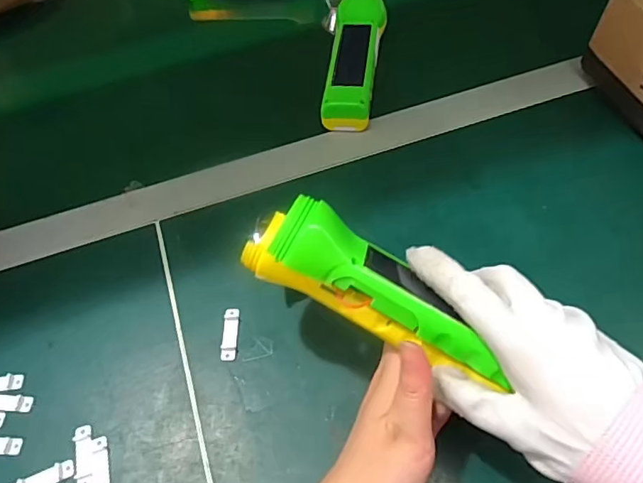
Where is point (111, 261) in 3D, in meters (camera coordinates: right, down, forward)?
(-0.166, 0.015, 0.384)

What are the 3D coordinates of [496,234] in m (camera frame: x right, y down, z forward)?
(0.129, -0.006, 0.373)

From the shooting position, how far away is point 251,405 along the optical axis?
1.050ft

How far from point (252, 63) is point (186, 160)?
0.14 meters

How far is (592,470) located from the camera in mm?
214

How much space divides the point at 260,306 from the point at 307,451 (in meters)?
0.10

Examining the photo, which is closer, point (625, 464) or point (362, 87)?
point (625, 464)

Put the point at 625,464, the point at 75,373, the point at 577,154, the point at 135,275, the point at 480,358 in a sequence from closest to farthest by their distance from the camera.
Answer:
the point at 625,464 < the point at 480,358 < the point at 75,373 < the point at 135,275 < the point at 577,154

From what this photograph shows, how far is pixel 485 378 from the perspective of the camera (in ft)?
0.84

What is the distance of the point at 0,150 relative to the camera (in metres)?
0.54

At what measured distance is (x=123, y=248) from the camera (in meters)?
0.39

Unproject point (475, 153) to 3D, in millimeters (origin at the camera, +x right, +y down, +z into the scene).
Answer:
(130, -75, 423)

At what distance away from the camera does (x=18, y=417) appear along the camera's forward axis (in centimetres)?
32.0

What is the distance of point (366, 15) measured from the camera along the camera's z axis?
0.48 metres

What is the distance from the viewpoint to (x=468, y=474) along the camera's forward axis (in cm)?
29.3

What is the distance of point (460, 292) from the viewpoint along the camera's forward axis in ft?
0.82

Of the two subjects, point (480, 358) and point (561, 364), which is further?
point (480, 358)

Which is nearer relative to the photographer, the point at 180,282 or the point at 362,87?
the point at 180,282

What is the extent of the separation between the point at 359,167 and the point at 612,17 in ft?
0.78

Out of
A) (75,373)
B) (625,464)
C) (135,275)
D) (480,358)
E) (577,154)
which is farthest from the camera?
(577,154)

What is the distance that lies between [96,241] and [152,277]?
2.54 inches

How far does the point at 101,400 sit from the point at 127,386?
1.8 cm

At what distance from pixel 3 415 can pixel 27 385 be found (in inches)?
0.86
